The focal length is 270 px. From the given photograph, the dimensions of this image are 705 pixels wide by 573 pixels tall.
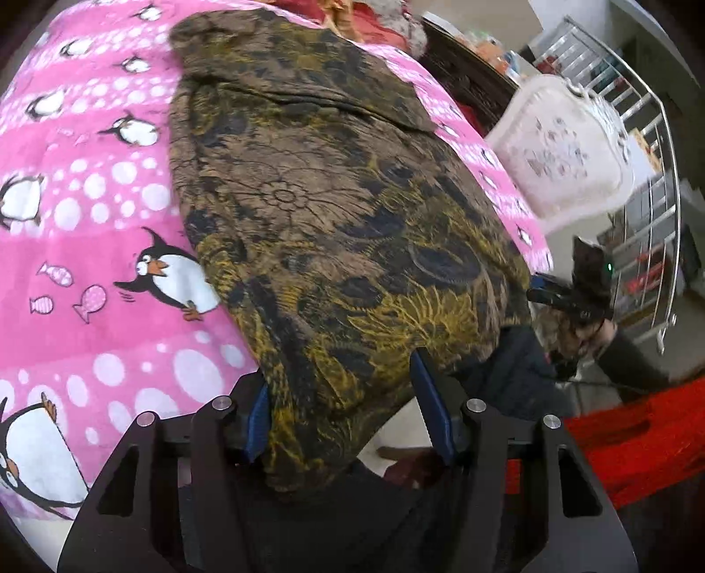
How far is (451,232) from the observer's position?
246 millimetres

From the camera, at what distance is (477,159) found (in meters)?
0.495

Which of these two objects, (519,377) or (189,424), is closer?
(189,424)

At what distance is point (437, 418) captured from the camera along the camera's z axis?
7.7cm

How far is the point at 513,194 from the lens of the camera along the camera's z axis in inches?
20.55

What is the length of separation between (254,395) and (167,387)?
38 mm

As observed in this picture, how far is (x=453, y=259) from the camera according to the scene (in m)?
0.222

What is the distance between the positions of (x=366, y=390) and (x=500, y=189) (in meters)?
0.542

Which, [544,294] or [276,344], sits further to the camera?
[544,294]

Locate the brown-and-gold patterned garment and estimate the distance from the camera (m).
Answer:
(335,211), 0.198 m

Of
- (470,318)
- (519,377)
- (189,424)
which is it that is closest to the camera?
(189,424)

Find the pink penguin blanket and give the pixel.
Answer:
[88,229]

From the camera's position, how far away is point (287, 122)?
22.2 cm

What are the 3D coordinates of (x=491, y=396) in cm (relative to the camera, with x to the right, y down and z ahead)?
(15.6, 11.8, 25.2)

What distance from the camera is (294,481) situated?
0.093 meters

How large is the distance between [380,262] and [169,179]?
0.502 ft

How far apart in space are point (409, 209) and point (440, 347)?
0.132 m

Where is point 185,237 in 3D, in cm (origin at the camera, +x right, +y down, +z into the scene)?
(-8.7, -2.7, 12.3)

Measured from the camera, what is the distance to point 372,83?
358 mm
